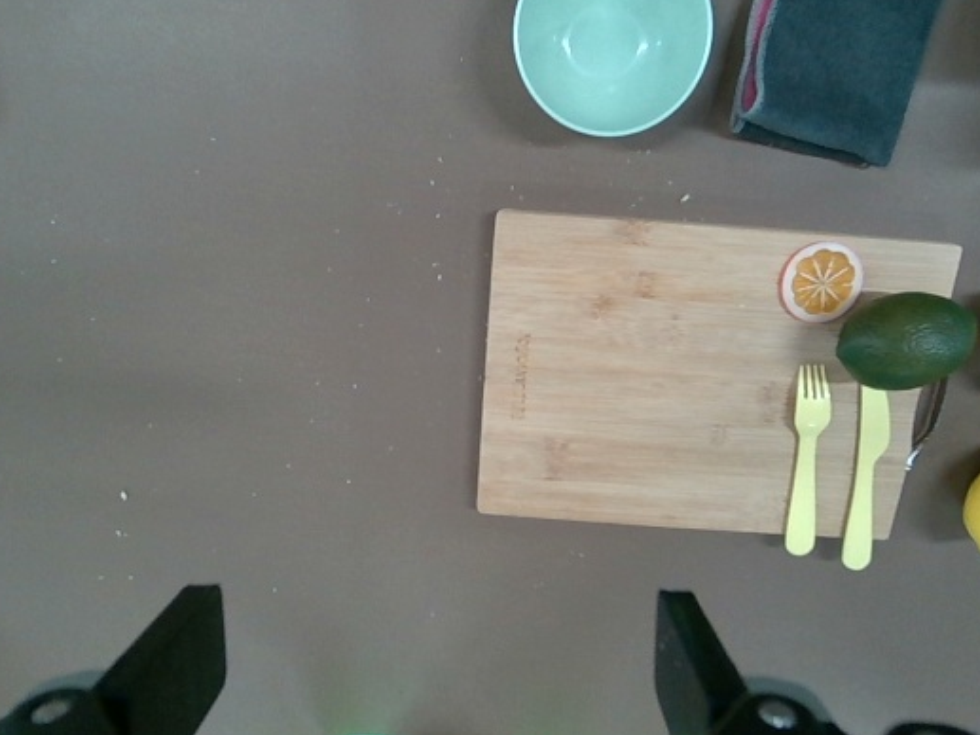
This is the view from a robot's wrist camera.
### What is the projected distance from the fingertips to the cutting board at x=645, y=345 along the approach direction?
about 374 mm

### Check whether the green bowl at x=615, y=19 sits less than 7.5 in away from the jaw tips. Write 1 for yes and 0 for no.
0

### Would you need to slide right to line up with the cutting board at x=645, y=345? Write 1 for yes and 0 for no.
1

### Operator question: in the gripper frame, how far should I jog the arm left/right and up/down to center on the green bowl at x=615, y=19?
91 mm right and 230 mm up

